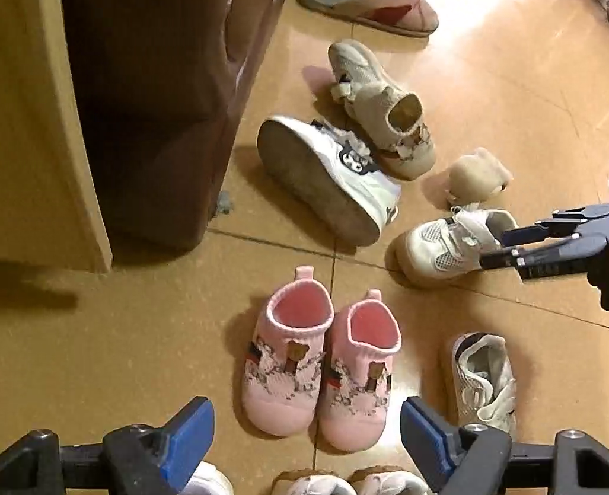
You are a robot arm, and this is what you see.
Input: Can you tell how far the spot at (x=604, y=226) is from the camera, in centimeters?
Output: Approximately 34.9 centimeters.
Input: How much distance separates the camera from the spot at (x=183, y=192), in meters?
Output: Approximately 0.340 meters.
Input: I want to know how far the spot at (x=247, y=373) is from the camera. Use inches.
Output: Approximately 14.6 inches.
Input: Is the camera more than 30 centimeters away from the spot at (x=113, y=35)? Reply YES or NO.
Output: NO.
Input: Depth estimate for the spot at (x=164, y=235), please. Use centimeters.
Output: Approximately 39.1 centimeters.
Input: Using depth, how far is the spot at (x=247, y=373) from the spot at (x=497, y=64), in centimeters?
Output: Approximately 78.5 centimeters.
